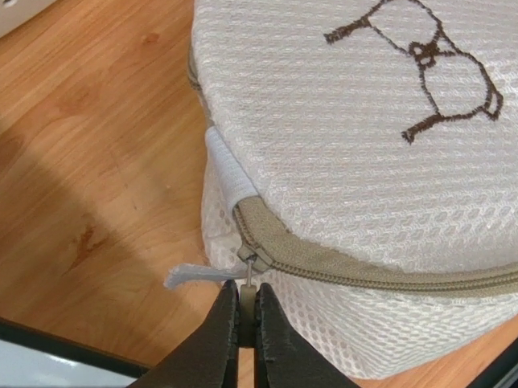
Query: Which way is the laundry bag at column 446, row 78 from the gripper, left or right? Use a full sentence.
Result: To bring the tool in line with the laundry bag at column 446, row 78, nudge it right.
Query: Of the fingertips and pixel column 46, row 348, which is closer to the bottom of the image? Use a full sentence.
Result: Pixel column 46, row 348 is closer to the bottom edge than the fingertips.
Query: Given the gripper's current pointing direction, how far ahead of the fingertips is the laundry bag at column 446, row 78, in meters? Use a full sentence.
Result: Along where the gripper points, the separation between its tips and the laundry bag at column 446, row 78 is 0.056 meters.
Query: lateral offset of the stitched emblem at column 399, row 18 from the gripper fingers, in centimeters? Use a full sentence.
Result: Measured sideways from the fingers, the position of the stitched emblem at column 399, row 18 is 4.7 centimeters right.
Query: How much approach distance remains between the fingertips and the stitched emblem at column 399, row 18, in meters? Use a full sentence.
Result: Depth-wise, along the approach, the stitched emblem at column 399, row 18 lies in front of the fingers by 0.075 meters.
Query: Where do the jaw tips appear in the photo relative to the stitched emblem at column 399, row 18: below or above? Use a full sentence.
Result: In the photo, the jaw tips are below the stitched emblem at column 399, row 18.
